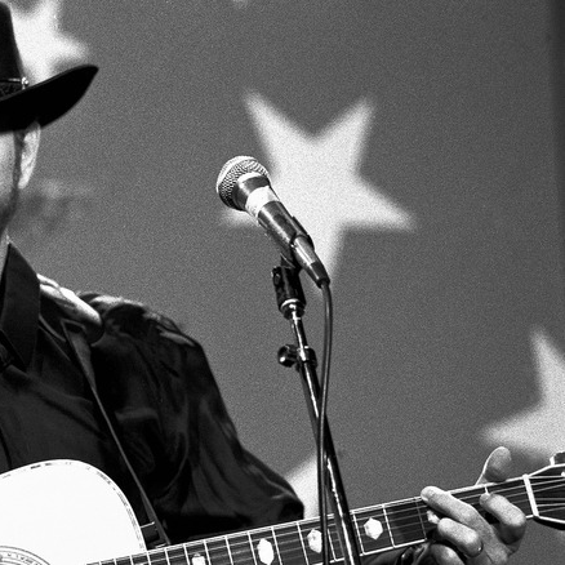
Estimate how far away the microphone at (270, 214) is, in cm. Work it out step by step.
Edges: (235, 156), (320, 288)
True size across the view ≈ 26.0 cm
Size in pixels = √((320 - 235)² + (288 - 156)²) = 157 px
Focal length ≈ 2620 px
Depth = focal length · true size / size in pixels = 2620 · 26.0 / 157 = 433.9 cm
